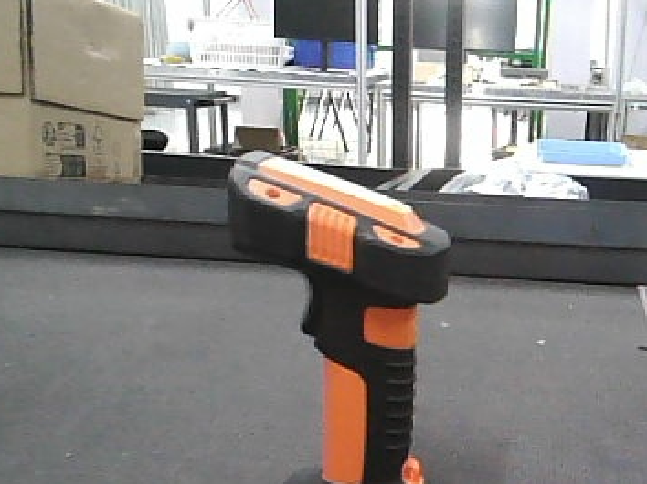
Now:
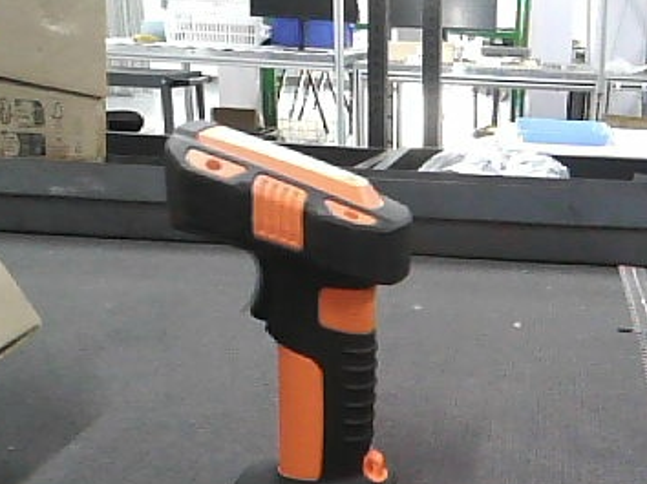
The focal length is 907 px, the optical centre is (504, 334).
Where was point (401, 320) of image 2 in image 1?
[431, 336]
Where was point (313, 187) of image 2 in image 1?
[361, 213]
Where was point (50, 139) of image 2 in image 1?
[90, 160]
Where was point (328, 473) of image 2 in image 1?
[369, 480]
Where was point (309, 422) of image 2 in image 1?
[352, 431]
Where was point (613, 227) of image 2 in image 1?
[633, 248]
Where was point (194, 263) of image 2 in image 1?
[230, 281]
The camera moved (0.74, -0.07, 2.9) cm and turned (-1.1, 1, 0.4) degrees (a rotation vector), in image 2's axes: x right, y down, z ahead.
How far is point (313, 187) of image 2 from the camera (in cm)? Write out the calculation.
Same point in image 1: (361, 213)
Lens distortion: small
Without the rotation = (361, 213) rotated by (1.1, -1, -0.4) degrees = (343, 196)
Parallax in x = 343 - 313 = 30 px
Pixels from centre = 343 - 504 = -161 px
Depth = (focal length * move right - pixels from centre * move ahead) / parallax = (907 * 0.74 - (-161) * 2.9) / 30 = (671.18 - (-466.9)) / 30 = 1138.08 / 30 = 37.9 cm
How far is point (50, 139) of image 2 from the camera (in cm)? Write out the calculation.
Same point in image 1: (90, 160)
Lens distortion: small
Without the rotation = (90, 160) rotated by (1.1, -1, -0.4) degrees = (68, 143)
Parallax in x = 68 - 50 = 18 px
Pixels from centre = 68 - 504 = -436 px
Depth = (focal length * move right - pixels from centre * move ahead) / parallax = (907 * 0.74 - (-436) * 2.9) / 18 = (671.18 - (-1264.4)) / 18 = 1935.58 / 18 = 107.5 cm
